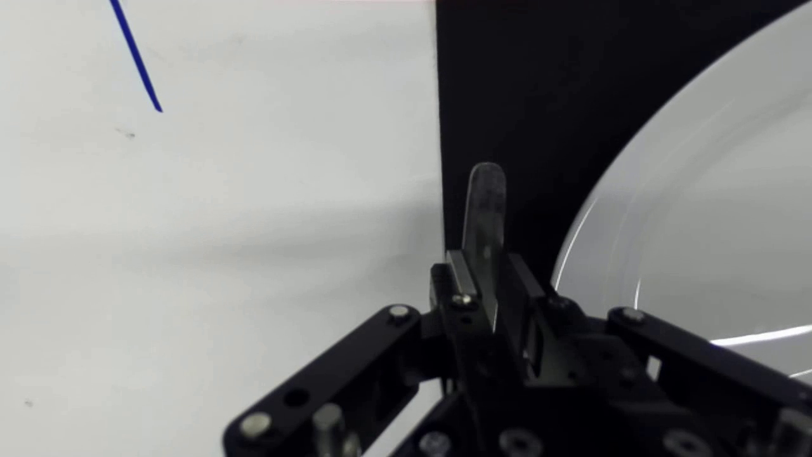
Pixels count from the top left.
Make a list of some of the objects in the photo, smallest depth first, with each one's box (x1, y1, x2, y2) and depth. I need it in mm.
- black placemat: [436, 0, 804, 278]; 161 mm
- white plate: [553, 4, 812, 374]; 183 mm
- white plate: [0, 0, 442, 457]; 198 mm

